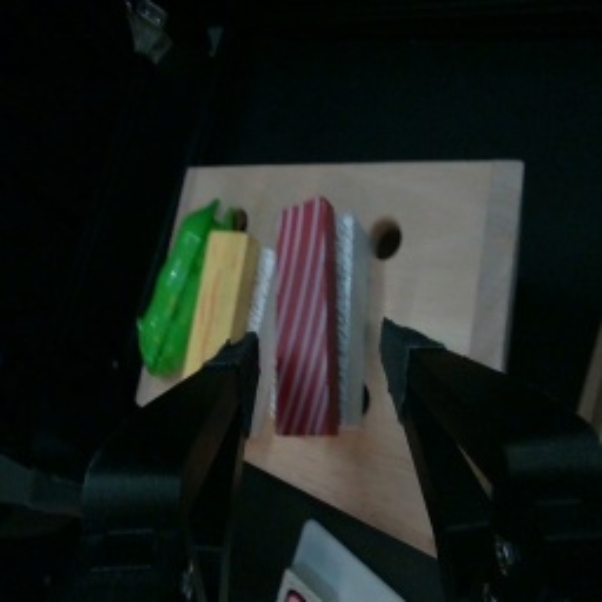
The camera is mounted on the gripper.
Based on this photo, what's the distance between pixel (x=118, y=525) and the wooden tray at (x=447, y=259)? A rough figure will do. ~150 mm.
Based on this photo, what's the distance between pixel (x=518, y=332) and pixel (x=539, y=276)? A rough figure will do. ~33 mm.
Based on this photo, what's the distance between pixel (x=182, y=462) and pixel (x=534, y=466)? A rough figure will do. ~68 mm.
